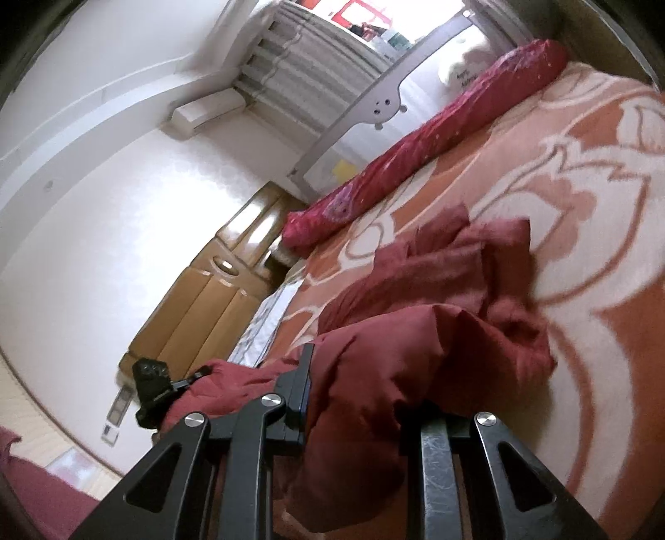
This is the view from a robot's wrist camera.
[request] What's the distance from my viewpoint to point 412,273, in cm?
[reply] 37.2
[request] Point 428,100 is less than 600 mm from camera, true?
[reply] no
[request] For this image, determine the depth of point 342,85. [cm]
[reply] 172.5
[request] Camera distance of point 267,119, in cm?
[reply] 216.0
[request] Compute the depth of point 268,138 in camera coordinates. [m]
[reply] 2.132
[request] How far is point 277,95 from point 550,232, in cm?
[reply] 256.8
